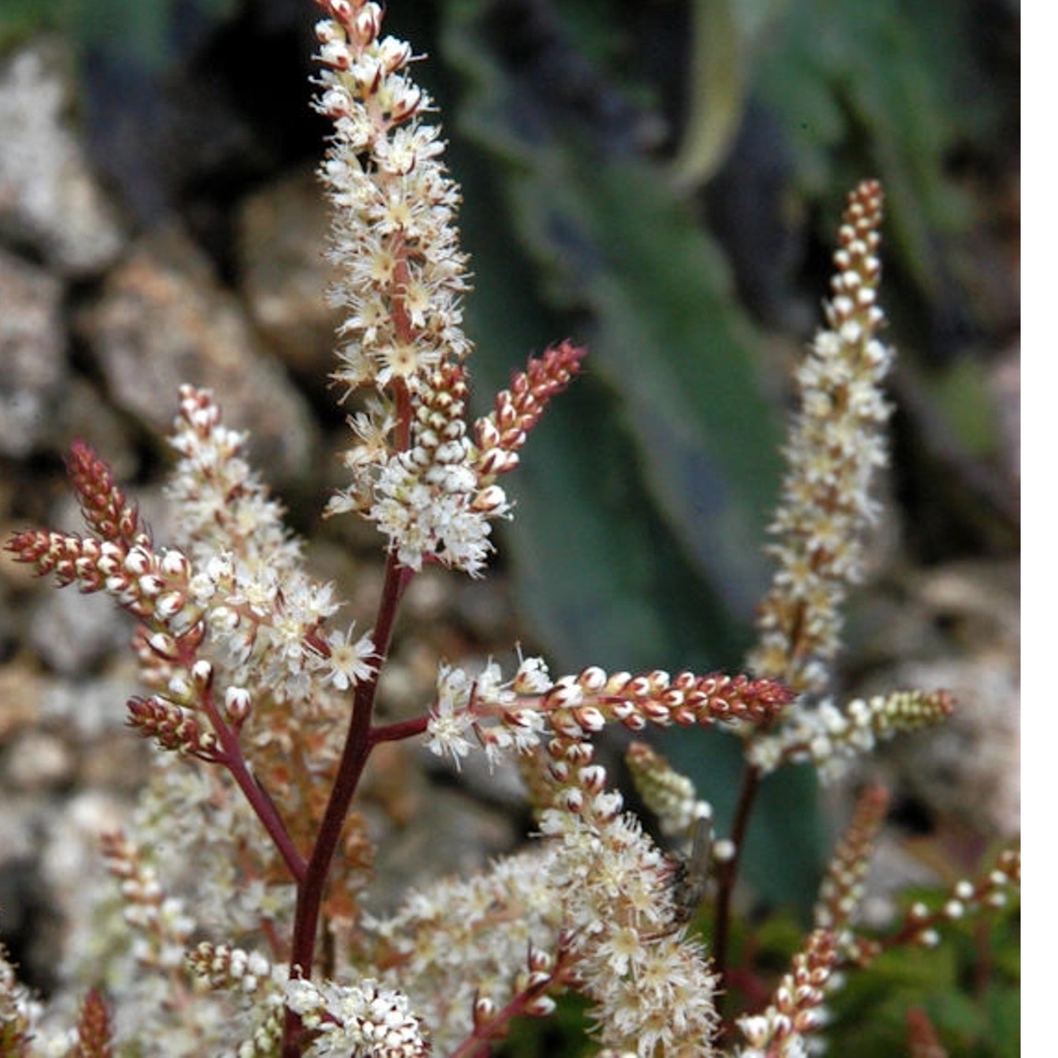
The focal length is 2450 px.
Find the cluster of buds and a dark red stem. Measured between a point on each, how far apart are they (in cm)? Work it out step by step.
Cluster of buds: pixel (830, 463), depth ≈ 28.5 cm
Dark red stem: pixel (731, 871), depth ≈ 29.2 cm
Offset across the image ≈ 5.0 cm
Depth offset = 29.2 - 28.5 = 0.7 cm
Total distance = √(offset across the image² + depth offset²) = √(5.0² + 0.7²) = 5.0 cm
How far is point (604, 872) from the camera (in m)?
0.253
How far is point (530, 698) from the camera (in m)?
0.252
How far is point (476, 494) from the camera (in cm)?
24.9
